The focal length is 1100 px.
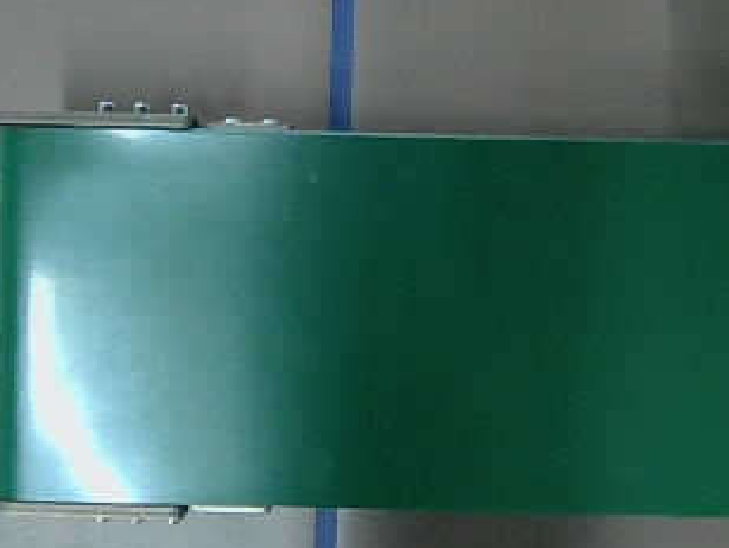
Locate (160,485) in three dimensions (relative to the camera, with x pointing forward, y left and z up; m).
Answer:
(0.437, 0.081, -0.084)

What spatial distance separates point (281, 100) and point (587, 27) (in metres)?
0.144

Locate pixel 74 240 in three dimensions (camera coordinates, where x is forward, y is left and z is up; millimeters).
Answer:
(429, 114, 13)

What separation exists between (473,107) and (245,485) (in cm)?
19.7

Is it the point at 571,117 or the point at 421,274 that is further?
the point at 571,117

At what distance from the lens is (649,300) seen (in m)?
0.433

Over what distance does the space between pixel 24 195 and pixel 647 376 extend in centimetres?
25.4

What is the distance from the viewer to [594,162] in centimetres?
42.9

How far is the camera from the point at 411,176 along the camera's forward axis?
0.428m

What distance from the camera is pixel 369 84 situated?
1.636ft

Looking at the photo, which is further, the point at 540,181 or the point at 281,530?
the point at 281,530

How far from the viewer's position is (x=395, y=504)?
43.8 cm

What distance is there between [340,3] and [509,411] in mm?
200

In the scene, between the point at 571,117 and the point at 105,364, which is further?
the point at 571,117

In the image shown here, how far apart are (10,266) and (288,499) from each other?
5.63 inches

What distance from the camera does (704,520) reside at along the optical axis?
513mm

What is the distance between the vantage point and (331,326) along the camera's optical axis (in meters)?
0.433

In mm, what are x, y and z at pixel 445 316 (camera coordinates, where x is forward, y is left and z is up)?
(433, -32, -17)

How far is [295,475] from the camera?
0.437 m

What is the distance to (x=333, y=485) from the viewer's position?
437 millimetres

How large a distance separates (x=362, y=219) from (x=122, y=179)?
9.5 cm
